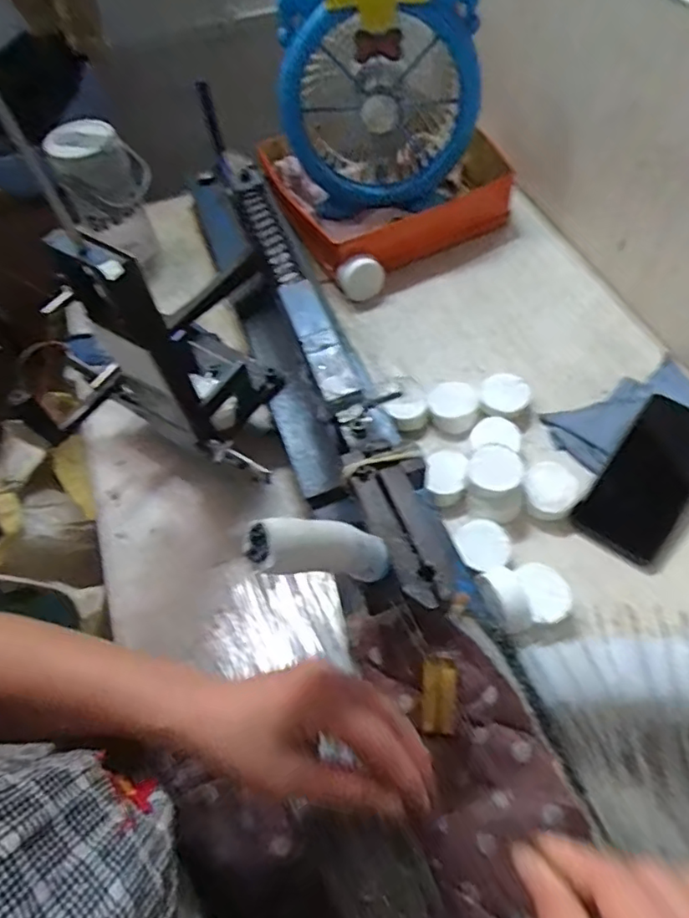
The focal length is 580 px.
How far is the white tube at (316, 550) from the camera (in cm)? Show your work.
Edges: (244, 543), (389, 556)
Actual size ≈ 7.4 cm
Size in the image = √((389 - 244)² + (556 - 543)²) = 146 px
Distance from the camera = focal length · actual size / size in the image = 580 · 7.4 / 146 = 29.4 cm
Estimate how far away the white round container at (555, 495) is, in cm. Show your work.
Edges: (552, 461), (552, 521)
Actual size ≈ 5.4 cm
Size in the image = 521 - 461 = 60 px
Distance from the camera = focal length · actual size / size in the image = 580 · 5.4 / 60 = 52.2 cm
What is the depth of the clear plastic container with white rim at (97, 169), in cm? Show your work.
Edges: (57, 127), (133, 207)
Actual size ≈ 12.7 cm
Size in the image = √((133 - 57)² + (207 - 127)²) = 110 px
Distance from the camera = focal length · actual size / size in the image = 580 · 12.7 / 110 = 67.0 cm
